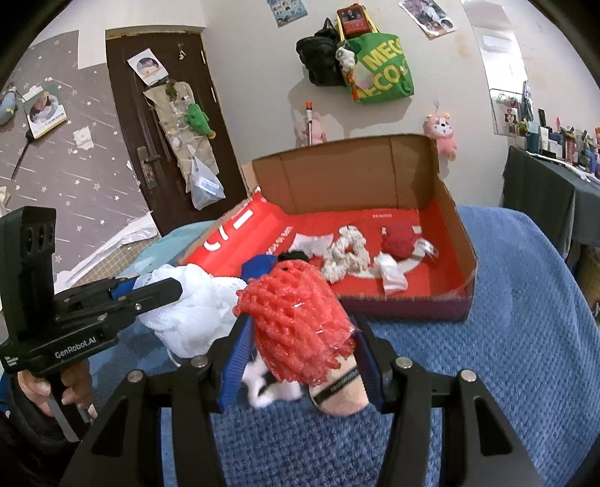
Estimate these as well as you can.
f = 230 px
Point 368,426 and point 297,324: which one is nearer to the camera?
point 297,324

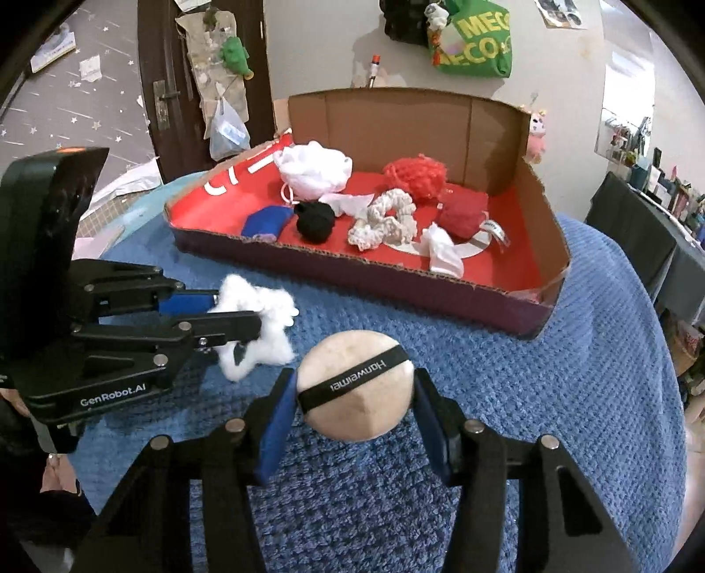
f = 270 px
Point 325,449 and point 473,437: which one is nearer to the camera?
point 473,437

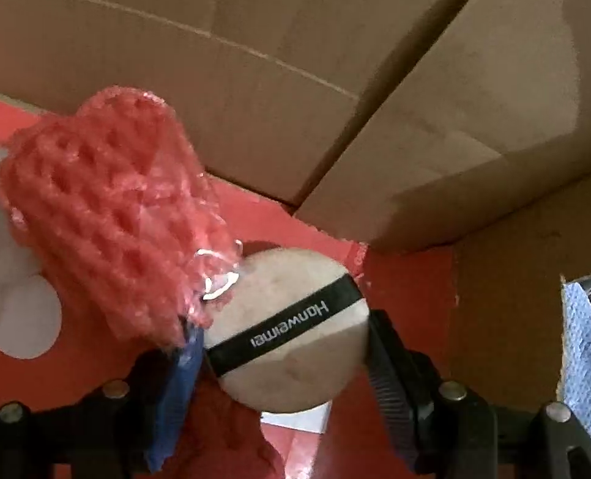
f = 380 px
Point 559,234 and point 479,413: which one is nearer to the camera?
point 479,413

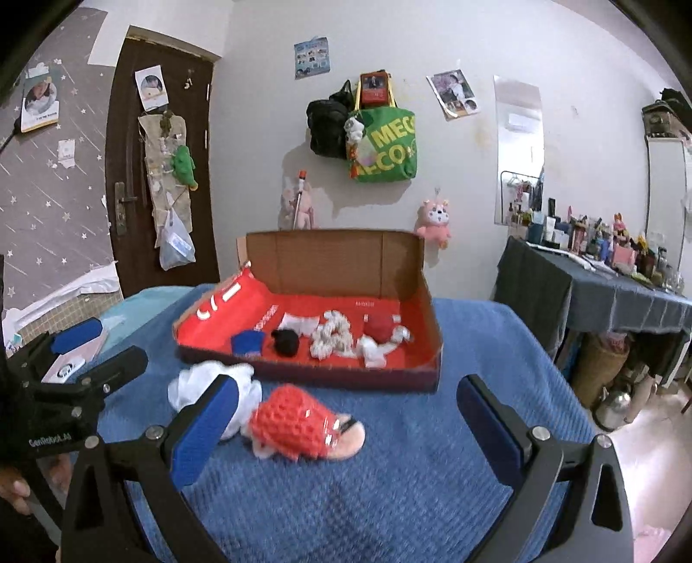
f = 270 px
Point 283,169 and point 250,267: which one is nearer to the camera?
point 250,267

